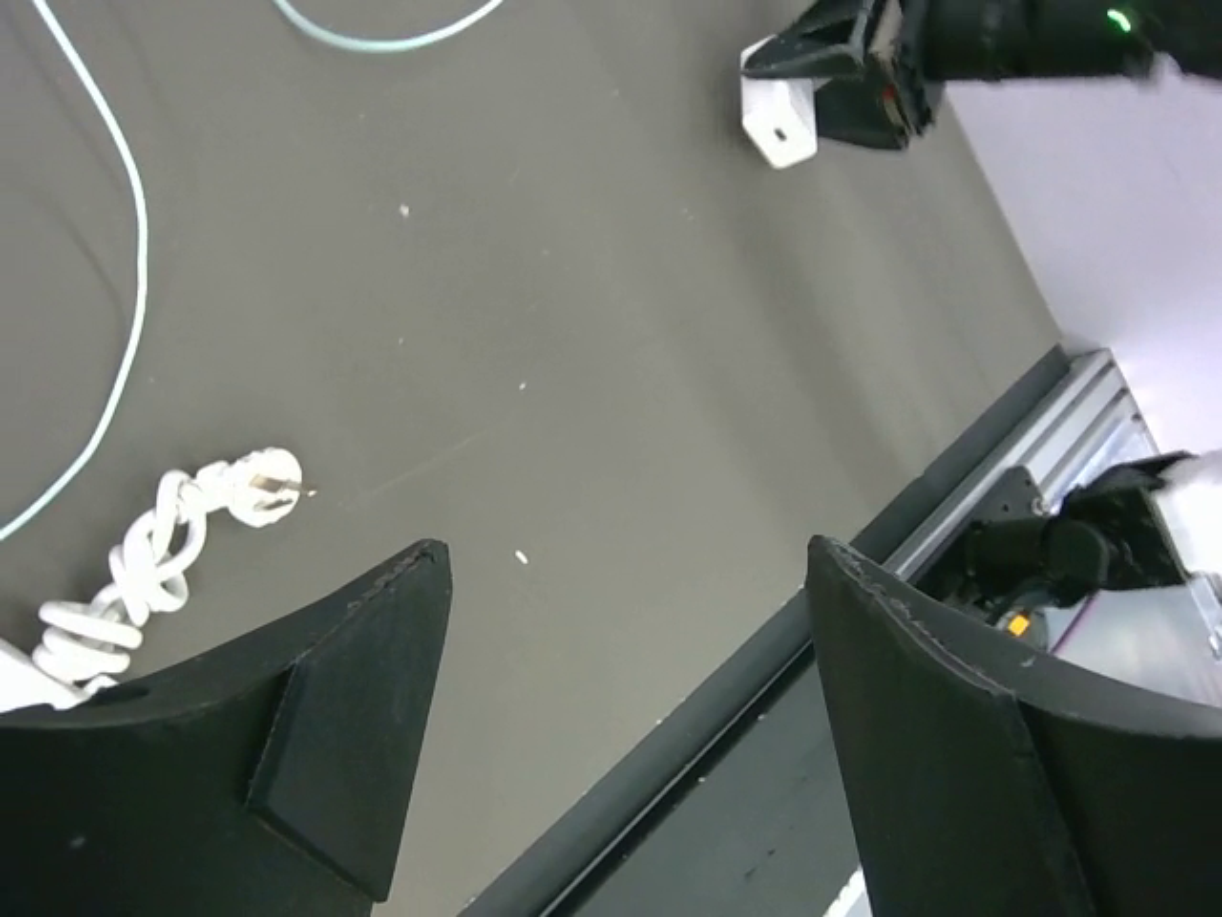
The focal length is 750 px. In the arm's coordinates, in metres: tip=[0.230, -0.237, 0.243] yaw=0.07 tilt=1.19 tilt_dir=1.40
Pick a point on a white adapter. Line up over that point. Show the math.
White adapter: at (778, 106)
Spot straight below the gripper: (379, 611)
Offset right in the picture ≈ 0.196 m
Offset up in the picture ≈ 0.303 m
Picture right, in the arm's axes = (cos(yaw), sin(yaw)) = (cos(0.07), sin(0.07)) = (0.998, 0.070)
Picture up, in the arm's axes = (-sin(yaw), cos(yaw)) = (-0.070, 0.998)
Move = offset right · picture right + offset up · picture up = 0.196 · (0.998, 0.070) + 0.303 · (-0.070, 0.998) = (0.174, 0.316) m
New position = tip + move = (0.230, -0.237) + (0.174, 0.316) = (0.404, 0.079) m
Length of the move = √(0.174² + 0.316²) = 0.361 m
Lined up to begin with (within 0.02 m)? 0.361 ≥ 0.02, so no
